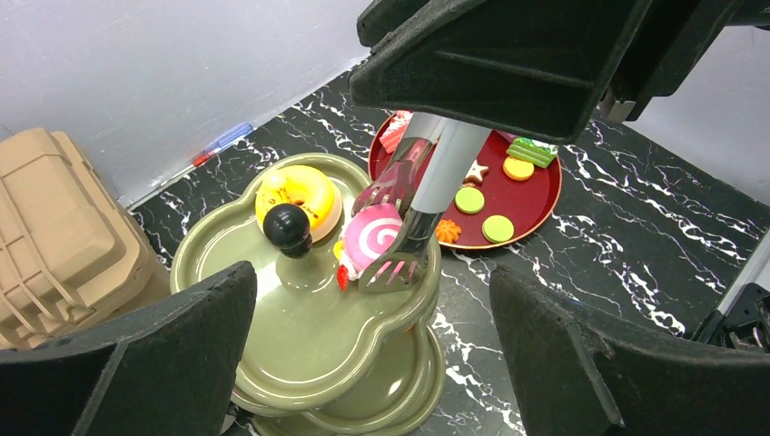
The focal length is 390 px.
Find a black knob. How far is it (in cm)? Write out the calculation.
Position in the image: (287, 222)
Opposite edges: (274, 245), (305, 214)
Size in pixels = sqrt((305 - 274)^2 + (245 - 214)^2) = 44 px
True size ≈ 2.7 cm
Depth = focal length * true size / size in pixels = 390 * 2.7 / 44 = 23.9 cm
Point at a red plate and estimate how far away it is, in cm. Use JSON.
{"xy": [519, 200], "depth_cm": 61.0}
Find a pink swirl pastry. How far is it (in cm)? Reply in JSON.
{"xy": [372, 242], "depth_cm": 24.9}
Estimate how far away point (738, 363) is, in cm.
4.7
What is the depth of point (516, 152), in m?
0.627
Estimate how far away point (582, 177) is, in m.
0.633
